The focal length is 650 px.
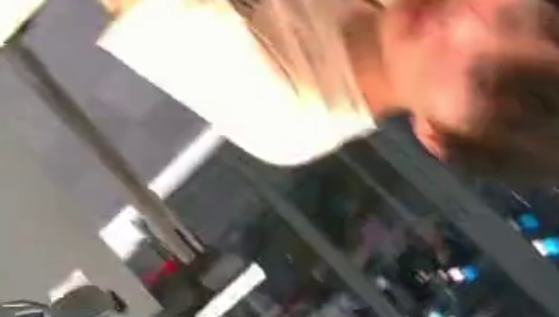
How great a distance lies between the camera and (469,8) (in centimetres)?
66.3

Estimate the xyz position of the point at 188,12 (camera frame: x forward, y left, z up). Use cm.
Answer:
(62.2, 8.9, 14.0)

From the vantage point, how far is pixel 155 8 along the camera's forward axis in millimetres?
612

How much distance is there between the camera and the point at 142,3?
1.995 feet

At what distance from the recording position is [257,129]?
2.349ft

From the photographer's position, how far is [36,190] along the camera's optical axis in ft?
3.59

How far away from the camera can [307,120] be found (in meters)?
0.73

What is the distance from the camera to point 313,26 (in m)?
0.75

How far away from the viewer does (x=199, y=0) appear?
0.62 metres

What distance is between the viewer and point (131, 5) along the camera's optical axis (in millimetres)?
610
